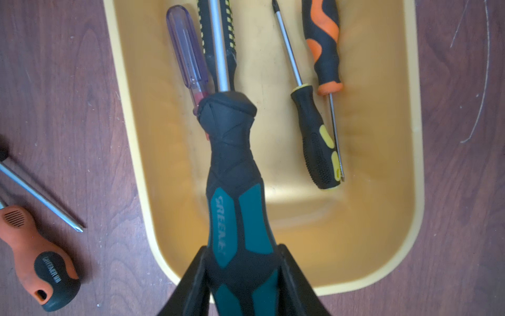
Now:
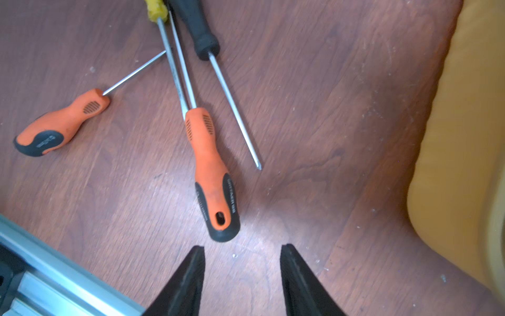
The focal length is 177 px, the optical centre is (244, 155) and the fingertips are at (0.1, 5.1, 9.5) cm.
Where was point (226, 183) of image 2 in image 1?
[41, 263]
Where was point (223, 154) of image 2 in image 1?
[49, 232]
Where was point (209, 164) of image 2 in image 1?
[20, 254]
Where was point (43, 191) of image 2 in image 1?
out of view
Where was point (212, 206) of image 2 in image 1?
[28, 288]
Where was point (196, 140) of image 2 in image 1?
[6, 237]
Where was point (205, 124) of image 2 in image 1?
[8, 221]
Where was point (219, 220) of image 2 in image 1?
[42, 295]
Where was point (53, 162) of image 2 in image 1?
out of view
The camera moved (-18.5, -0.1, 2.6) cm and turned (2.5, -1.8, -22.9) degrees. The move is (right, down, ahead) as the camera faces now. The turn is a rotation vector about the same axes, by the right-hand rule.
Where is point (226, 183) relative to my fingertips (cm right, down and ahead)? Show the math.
Match in image 1: (41, 263)
Lens distortion: small
Corrected for the turn = (41, 263) rotated by (-2.5, 1.8, 22.9) degrees = (24, 184)
Disparity in x = 24 - 226 = -202 px
Pixels from centre = 24 - 244 = -220 px
Depth = (focal length · move right - pixels from centre · move ahead) / disparity = (177 · (-18.5) - (-220) · 2.6) / (-202) = (-3274.5 - (-572)) / (-202) = -2702.5 / (-202) = 13.4 cm
Right of the camera = (x - centre x) · depth / focal length = (226 - 244) · 13.4 / 177 = -1.4 cm
Down from the camera = (y - centre y) · depth / focal length = (183 - 155) · 13.4 / 177 = 2.1 cm
From the fingertips = (right, down, depth) - fingertips = (-1.4, 2.1, 13.4) - (0.1, 5.1, 9.5) = (-1.5, -3.0, 3.9) cm
Is that point where the fingertips would close? no
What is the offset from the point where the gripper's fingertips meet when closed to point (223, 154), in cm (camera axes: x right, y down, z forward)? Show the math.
Match in image 1: (49, 232)
Lens distortion: small
Corrected for the turn = (49, 232) rotated by (-2.5, 1.8, 22.9) degrees = (44, 159)
Disparity in x = 44 - 223 = -179 px
Pixels from centre = 44 - 244 = -200 px
Depth = (focal length · move right - pixels from centre · move ahead) / disparity = (177 · (-18.5) - (-200) · 2.6) / (-179) = (-3274.5 - (-520)) / (-179) = -2754.5 / (-179) = 15.4 cm
Right of the camera = (x - centre x) · depth / focal length = (223 - 244) · 15.4 / 177 = -1.8 cm
Down from the camera = (y - centre y) · depth / focal length = (154 - 155) · 15.4 / 177 = -0.1 cm
From the fingertips = (right, down, depth) - fingertips = (-1.8, -0.1, 15.4) - (0.1, 5.1, 9.5) = (-1.9, -5.2, 5.9) cm
Is that point where the fingertips would close? no
